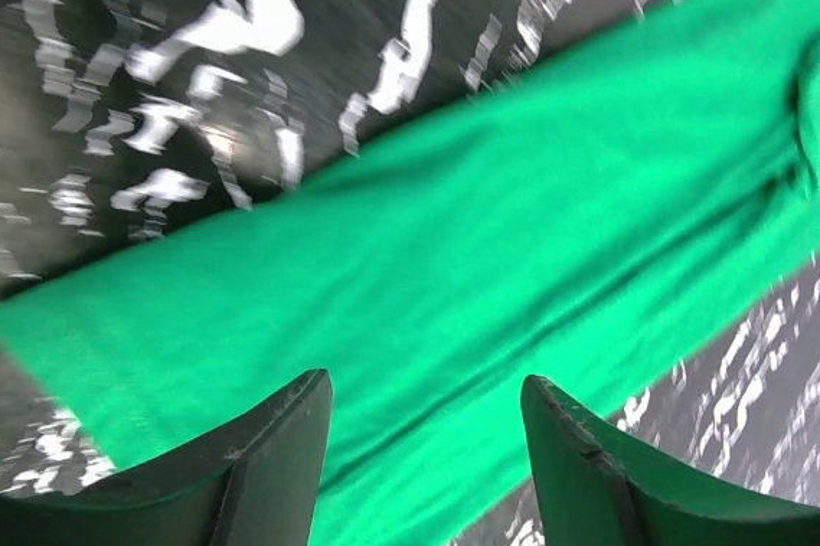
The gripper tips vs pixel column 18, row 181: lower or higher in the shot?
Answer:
lower
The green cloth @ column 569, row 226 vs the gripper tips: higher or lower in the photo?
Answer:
higher
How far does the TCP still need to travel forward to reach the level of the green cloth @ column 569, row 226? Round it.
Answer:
5 inches
